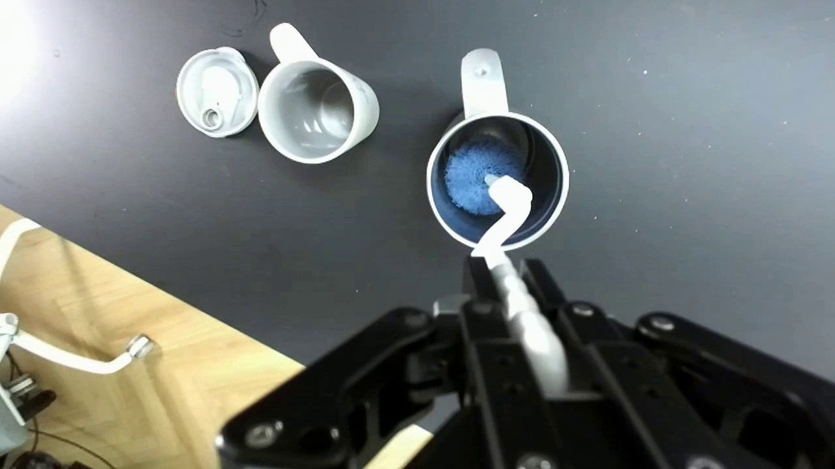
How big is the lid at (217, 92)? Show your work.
Real size: about 9.1 cm
Edge pixels: (194, 55), (241, 130)
Size in pixels = sqrt((241 - 194)^2 + (130 - 55)^2) = 89 px
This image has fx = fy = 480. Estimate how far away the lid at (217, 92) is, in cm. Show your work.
Depth = focal length * real size / size in pixels = 480 * 9.1 / 89 = 49.1 cm
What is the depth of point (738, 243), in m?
0.509
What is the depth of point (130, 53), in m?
0.524
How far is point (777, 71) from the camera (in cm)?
45.9
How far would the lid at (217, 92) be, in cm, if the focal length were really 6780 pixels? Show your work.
Depth = focal length * real size / size in pixels = 6780 * 9.1 / 89 = 693.2 cm
